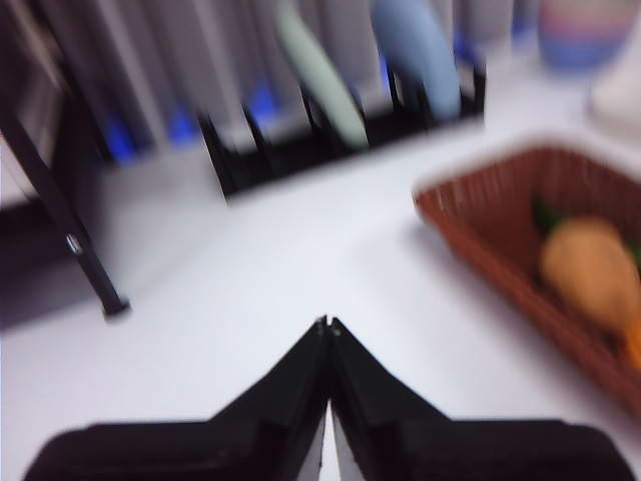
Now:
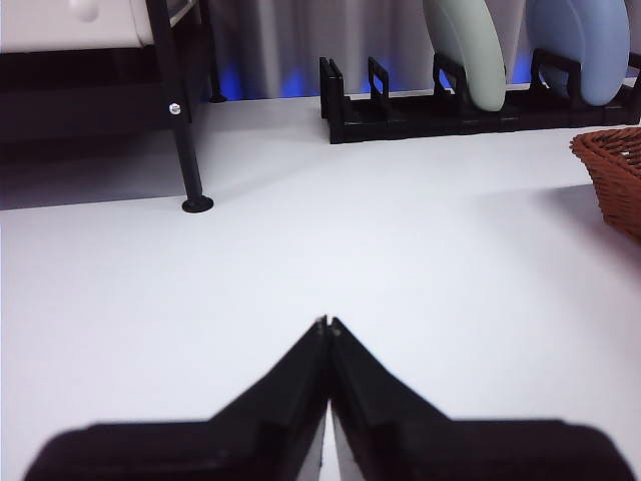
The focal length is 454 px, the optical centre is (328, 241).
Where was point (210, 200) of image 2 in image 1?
[126, 302]
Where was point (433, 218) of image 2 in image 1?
[320, 276]
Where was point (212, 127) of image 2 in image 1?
[113, 203]
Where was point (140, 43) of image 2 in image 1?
[26, 198]
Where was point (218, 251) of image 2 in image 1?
[143, 354]
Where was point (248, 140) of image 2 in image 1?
[149, 212]
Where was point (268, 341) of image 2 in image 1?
hidden
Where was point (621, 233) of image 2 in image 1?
[463, 261]
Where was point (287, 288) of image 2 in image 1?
[208, 380]
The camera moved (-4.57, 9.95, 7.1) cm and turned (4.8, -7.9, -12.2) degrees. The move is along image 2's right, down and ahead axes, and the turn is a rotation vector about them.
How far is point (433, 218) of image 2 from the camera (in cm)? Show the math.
Match in image 1: (320, 276)
Lens distortion: small
With the camera's turn undone = (320, 276) rotated by (-4.8, 7.9, 12.2) degrees = (371, 319)
Disparity in y = 319 − 218 = 101 px
Pixels from centre = 319 − 241 = 78 px
Depth = (focal length × move down − pixels from centre × move ahead) / disparity = (454 × 9.95 − 78 × 7.1) / 101 = (4517.3 − 553.8) / 101 = 3963.5 / 101 = 39.2 cm
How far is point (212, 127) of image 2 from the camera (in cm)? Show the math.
Match in image 1: (113, 203)
Lens distortion: small
With the camera's turn undone = (113, 203) rotated by (-4.8, 7.9, 12.2) degrees = (194, 206)
Disparity in y = 206 − 127 = 79 px
Pixels from centre = 206 − 241 = -35 px
Depth = (focal length × move down − pixels from centre × move ahead) / disparity = (454 × 9.95 − (-35) × 7.1) / 79 = (4517.3 − (-248.5)) / 79 = 4765.8 / 79 = 60.3 cm
